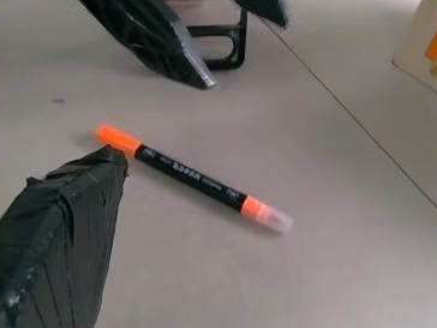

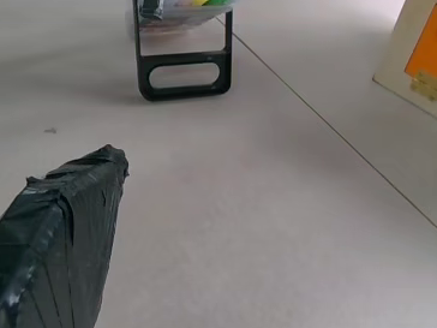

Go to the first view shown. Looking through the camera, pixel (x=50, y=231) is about 69 mm away.
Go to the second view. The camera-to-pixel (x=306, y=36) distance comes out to 483 mm.
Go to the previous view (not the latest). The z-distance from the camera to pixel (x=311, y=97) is 383 mm.
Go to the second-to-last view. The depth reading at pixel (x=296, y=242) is 298 mm.
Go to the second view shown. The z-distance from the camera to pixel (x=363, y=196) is 345 mm.
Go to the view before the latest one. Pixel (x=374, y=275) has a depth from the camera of 290 mm.
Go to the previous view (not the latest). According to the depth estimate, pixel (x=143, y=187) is 310 mm from the camera.
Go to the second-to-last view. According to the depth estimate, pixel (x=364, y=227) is 310 mm from the camera.
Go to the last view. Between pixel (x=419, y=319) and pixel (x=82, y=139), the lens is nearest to pixel (x=419, y=319).
